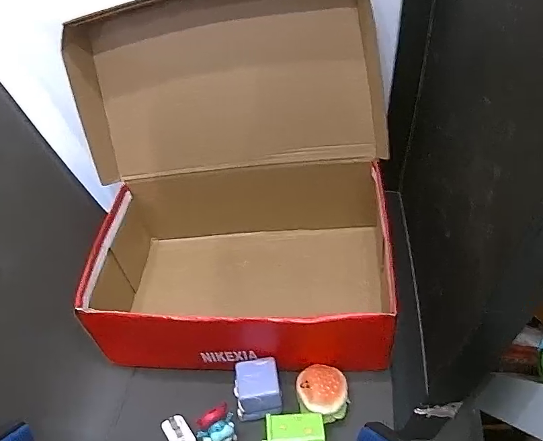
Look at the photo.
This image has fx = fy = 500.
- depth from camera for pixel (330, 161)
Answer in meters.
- The camera is 0.629 m from pixel (330, 161).
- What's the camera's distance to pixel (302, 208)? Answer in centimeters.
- Around 67.0 cm.
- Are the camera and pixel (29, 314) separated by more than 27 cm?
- Yes
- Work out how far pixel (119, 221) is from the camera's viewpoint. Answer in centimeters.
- Somewhere near 59.7 cm.
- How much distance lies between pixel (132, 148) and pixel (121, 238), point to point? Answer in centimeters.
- Estimated: 12.1 cm.
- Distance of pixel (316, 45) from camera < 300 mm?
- No
